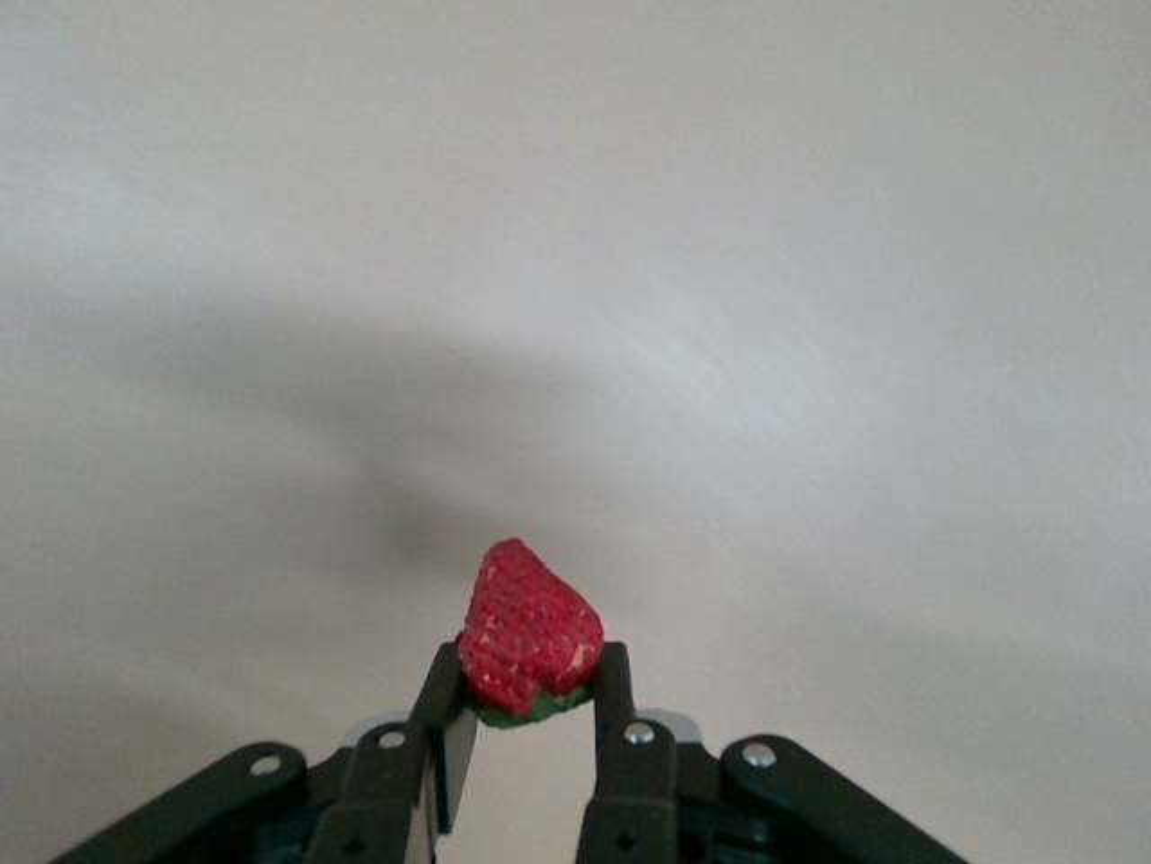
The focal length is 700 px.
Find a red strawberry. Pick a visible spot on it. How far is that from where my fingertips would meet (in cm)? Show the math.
Where the fingertips would meet: at (533, 688), depth ~ 16.4 cm
Red strawberry: at (529, 643), depth ~ 13.6 cm
Ahead = object depth - fingertip depth = 13.6 - 16.4 = -2.8 cm
Right of the fingertips ~ 0.1 cm
Down from the fingertips ~ -1.9 cm
Total distance = sqrt(ahead**2 + right**2 + down**2) = sqrt((-2.8)**2 + 0.1**2 + (-1.9)**2) = 3.4 cm
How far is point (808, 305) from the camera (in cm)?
28.2
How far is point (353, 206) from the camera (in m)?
0.274
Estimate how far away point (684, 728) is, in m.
0.178
